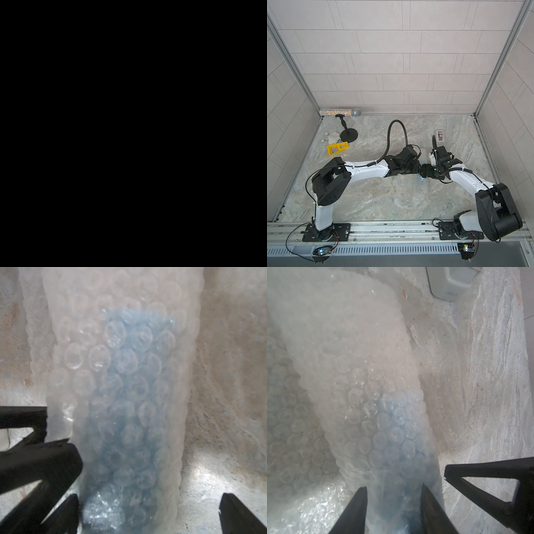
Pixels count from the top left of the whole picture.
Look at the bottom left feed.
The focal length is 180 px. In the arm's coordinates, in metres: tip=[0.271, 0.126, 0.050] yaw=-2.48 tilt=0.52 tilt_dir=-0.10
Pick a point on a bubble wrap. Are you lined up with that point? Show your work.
Bubble wrap: at (123, 308)
Where the gripper would land: (152, 499)
Offset right in the picture: about -0.009 m
Offset up in the picture: about 0.087 m
Picture right, in the arm's axes = (cos(yaw), sin(yaw)) = (cos(-2.48), sin(-2.48)) = (-0.789, -0.614)
Picture up, in the arm's axes = (-sin(yaw), cos(yaw)) = (0.614, -0.789)
Move = offset right * picture right + offset up * picture up = -0.009 * (-0.789, -0.614) + 0.087 * (0.614, -0.789) = (0.061, -0.063) m
Target = tip + move = (0.271, 0.126) + (0.061, -0.063) = (0.332, 0.063) m
Length of the move = sqrt(0.061^2 + (-0.063)^2) = 0.088 m
Lined up (within 0.02 m)? 0.088 >= 0.02, so no
